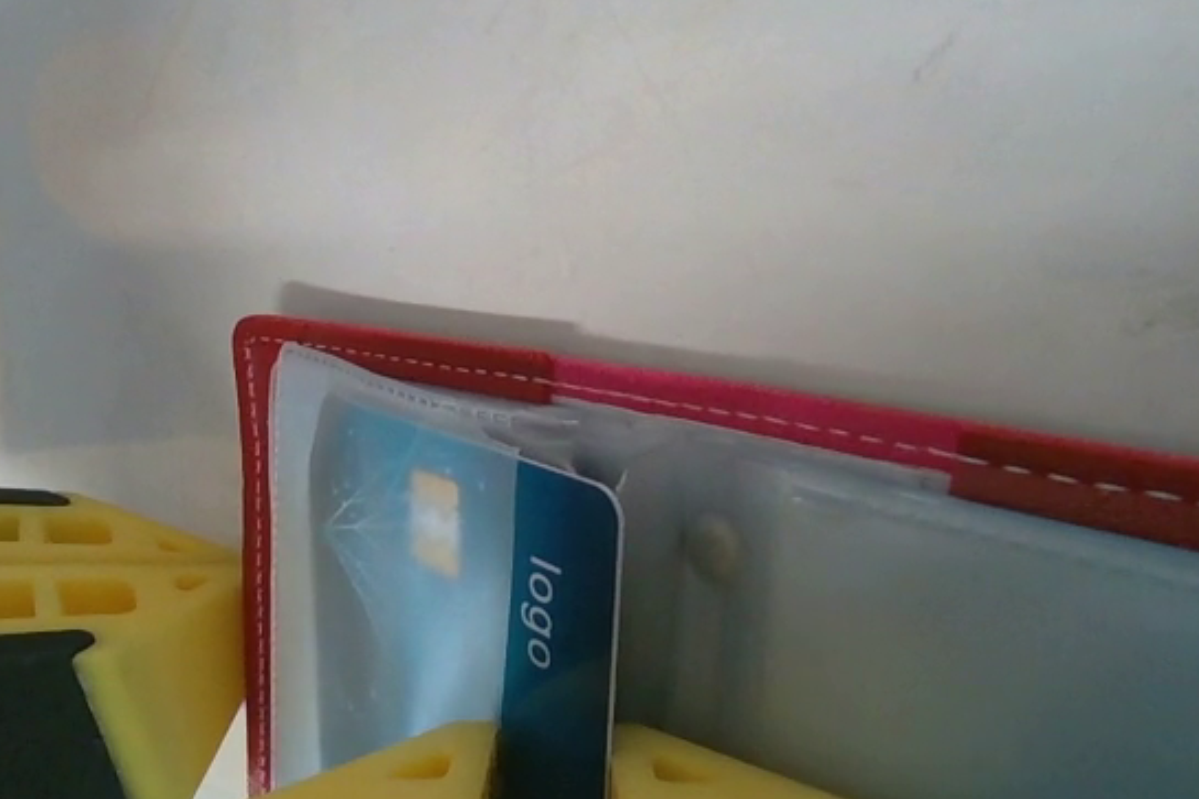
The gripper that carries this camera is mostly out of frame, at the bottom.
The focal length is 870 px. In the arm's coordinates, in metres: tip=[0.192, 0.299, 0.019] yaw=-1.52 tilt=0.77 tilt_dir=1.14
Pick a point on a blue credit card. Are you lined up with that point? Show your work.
Blue credit card: at (546, 586)
Spot straight below the gripper: (553, 764)
Offset right in the picture ≈ 0.004 m
Offset up in the picture ≈ 0.023 m
Picture right, in the arm's axes = (cos(yaw), sin(yaw)) = (cos(-1.52), sin(-1.52)) = (0.051, -0.999)
Picture up, in the arm's axes = (-sin(yaw), cos(yaw)) = (0.999, 0.051)
Move = offset right × picture right + offset up × picture up = 0.004 × (0.051, -0.999) + 0.023 × (0.999, 0.051) = (0.023, -0.003) m
Target = tip + move = (0.192, 0.299) + (0.023, -0.003) = (0.215, 0.296) m
Distance to move = √(0.023² + (-0.003)²) = 0.023 m
Lined up (within 0.02 m)? 0.023 ≥ 0.02, so no
